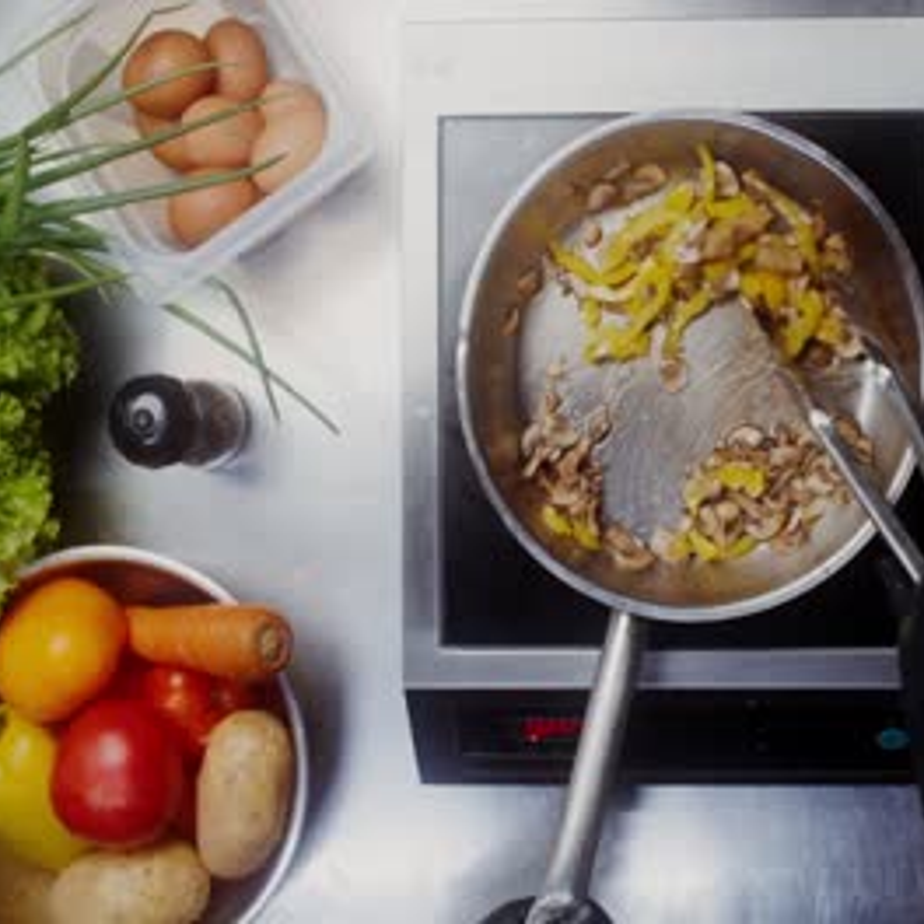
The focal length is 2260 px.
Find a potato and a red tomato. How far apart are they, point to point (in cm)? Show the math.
Potato: at (243, 792), depth ≈ 119.3 cm
Red tomato: at (117, 775), depth ≈ 117.2 cm
Offset in the image plane ≈ 6.2 cm
Depth offset = 119.3 - 117.2 = 2.1 cm
Straight-line distance = sqrt(offset in the image plane^2 + depth offset^2) = sqrt(6.2^2 + 2.1^2) = 6.5 cm
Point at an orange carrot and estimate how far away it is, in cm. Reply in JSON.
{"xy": [211, 638], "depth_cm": 119.9}
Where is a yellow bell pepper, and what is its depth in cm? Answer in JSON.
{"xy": [8, 782], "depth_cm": 120.2}
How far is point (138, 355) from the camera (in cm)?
131.8
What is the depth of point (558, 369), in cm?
126.1
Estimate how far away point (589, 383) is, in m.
1.261
